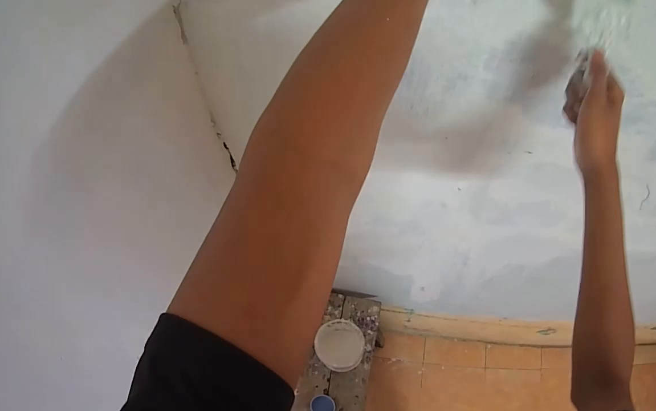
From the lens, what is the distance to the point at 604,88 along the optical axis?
0.826 ft

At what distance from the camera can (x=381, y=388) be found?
1.39 meters

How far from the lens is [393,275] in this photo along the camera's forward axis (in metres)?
0.99

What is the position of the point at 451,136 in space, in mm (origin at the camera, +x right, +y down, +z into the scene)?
(189, -109, 515)

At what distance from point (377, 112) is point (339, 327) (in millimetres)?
931

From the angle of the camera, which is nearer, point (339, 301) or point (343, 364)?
point (343, 364)

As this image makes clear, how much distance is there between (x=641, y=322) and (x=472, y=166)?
4.052 feet

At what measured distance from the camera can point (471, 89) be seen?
433 millimetres

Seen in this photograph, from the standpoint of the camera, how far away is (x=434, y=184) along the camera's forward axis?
0.62 metres

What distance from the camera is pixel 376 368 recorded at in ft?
4.71

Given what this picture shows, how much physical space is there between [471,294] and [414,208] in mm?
528

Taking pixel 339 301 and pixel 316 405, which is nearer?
pixel 316 405

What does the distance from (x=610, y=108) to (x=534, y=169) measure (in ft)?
0.92

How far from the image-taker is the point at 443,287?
1021mm

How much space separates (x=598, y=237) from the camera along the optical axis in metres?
0.28

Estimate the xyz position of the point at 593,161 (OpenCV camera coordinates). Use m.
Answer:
(0.260, -0.044, 0.273)

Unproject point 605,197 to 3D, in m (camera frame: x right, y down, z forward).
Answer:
(0.271, -0.007, 0.268)

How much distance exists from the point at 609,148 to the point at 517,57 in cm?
17.8

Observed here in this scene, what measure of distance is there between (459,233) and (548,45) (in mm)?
482

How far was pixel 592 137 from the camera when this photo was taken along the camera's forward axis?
26.8 centimetres
